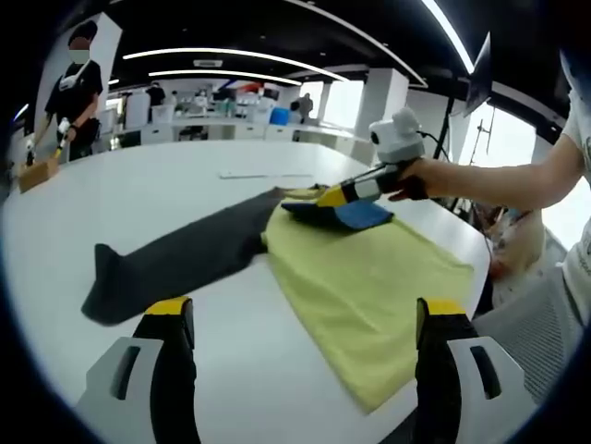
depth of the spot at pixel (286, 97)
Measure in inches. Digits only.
243.9
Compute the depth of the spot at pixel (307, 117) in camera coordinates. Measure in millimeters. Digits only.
4180
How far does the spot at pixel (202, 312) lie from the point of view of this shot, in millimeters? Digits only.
165
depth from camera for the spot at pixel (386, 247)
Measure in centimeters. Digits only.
33.3
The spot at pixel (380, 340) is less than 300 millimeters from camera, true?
yes
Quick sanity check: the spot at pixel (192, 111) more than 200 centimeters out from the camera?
yes
